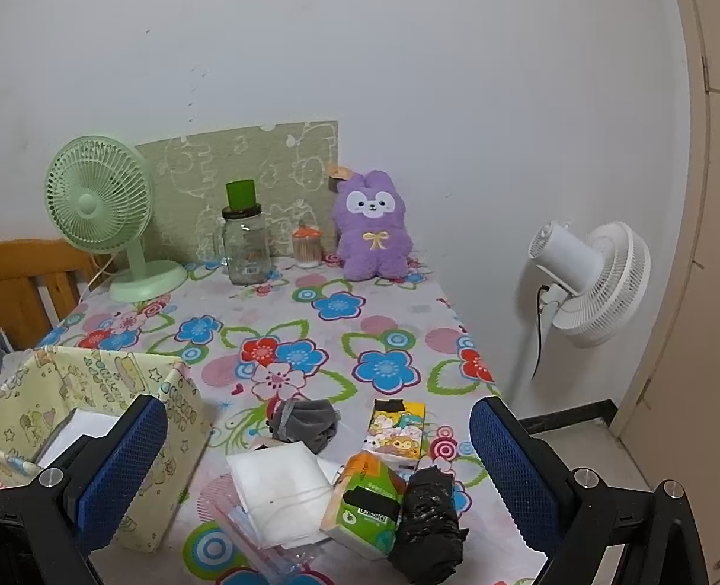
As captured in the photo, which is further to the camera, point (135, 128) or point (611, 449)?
point (611, 449)

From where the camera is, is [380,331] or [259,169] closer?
[380,331]

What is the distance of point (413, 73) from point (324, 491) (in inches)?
28.61

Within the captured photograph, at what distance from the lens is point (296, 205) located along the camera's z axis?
29.14 inches

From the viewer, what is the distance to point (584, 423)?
119.0cm

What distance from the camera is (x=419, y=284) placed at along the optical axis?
25.23 inches

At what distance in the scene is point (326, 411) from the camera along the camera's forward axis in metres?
0.330

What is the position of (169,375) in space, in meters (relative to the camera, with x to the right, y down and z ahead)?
(-0.156, 0.070, 0.268)

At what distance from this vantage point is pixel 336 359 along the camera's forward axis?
453 millimetres

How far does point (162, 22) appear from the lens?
0.520 metres

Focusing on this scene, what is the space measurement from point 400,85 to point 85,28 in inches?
28.83

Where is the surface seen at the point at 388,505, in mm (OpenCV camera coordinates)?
(25, 158, 238)

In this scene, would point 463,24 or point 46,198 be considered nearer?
point 46,198

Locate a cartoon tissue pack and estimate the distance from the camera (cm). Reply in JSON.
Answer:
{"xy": [398, 431], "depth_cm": 31.2}

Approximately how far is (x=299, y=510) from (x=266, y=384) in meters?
0.200

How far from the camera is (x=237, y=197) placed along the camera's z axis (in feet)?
1.941

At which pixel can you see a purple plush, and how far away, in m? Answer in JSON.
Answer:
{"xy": [374, 227], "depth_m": 0.646}

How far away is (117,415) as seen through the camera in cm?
31.8

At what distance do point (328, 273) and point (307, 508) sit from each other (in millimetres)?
498

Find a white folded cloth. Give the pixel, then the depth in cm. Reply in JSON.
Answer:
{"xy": [280, 488], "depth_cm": 23.7}

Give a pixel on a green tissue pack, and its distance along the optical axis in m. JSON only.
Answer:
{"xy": [368, 508], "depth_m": 0.229}

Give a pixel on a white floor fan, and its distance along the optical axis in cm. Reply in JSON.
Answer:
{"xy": [588, 283], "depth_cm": 65.6}

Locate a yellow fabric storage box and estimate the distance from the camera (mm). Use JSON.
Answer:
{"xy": [96, 393], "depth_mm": 306}
